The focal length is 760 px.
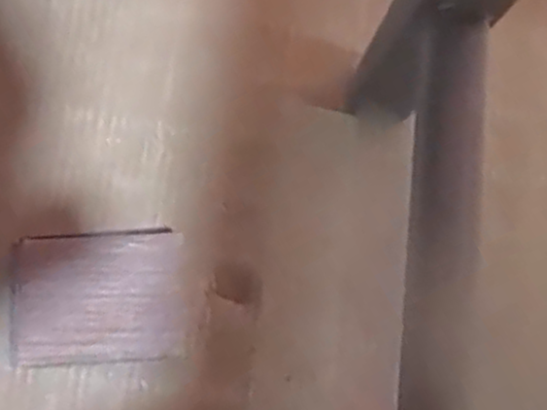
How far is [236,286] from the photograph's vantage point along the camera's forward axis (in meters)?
0.47

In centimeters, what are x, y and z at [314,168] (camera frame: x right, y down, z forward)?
(2.5, -2.4, 48.8)

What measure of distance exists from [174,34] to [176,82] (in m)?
0.03

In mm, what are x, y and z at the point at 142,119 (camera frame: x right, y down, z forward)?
(-85, -56, 482)

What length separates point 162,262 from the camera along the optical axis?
1.423 ft

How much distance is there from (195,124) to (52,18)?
121 millimetres

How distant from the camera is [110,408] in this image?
447 millimetres

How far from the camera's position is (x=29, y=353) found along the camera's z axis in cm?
41.8

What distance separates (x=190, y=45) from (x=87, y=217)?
0.431 ft

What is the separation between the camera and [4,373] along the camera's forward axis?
446 mm

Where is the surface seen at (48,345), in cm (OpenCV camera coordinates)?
(-12.7, 7.8, 42.0)

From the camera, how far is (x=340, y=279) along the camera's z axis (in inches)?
18.64

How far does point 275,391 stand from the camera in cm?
45.7

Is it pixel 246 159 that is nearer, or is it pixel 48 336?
pixel 48 336

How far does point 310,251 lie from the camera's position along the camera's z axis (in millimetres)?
477

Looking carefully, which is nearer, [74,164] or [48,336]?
[48,336]

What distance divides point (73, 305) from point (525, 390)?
0.914 feet

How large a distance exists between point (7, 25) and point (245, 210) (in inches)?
7.95

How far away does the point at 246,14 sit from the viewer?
499mm

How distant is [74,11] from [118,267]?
0.18 m
